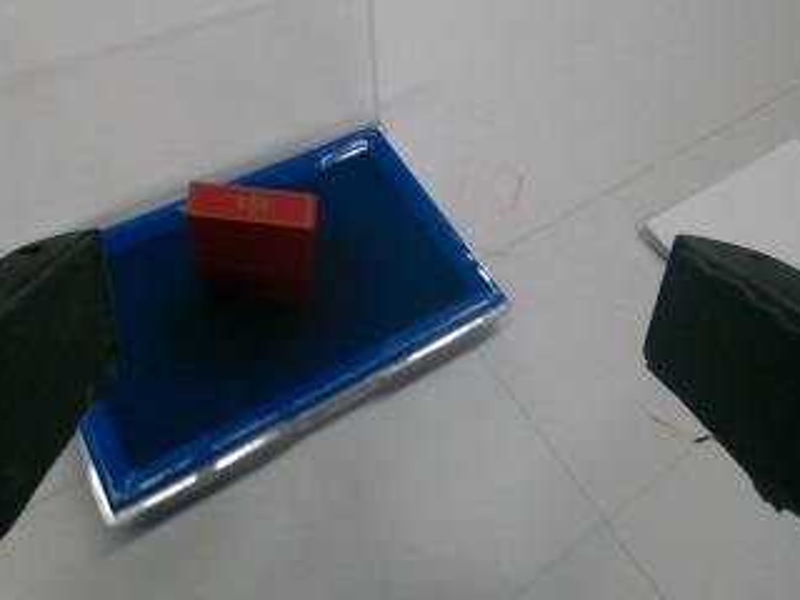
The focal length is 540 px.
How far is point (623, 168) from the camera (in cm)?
23.0
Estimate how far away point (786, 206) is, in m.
0.229
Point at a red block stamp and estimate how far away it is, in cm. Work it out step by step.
Position in the image: (248, 236)
Edges: (191, 235), (312, 248)
Size in pixels = √((312 − 191)² + (248 − 235)²) = 122 px
Actual size ≈ 3.2 cm
Depth = focal length × actual size ÷ size in pixels = 540 × 3.2 ÷ 122 = 14.2 cm
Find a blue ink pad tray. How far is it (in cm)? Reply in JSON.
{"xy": [403, 268], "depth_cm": 18.0}
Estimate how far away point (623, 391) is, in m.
0.184
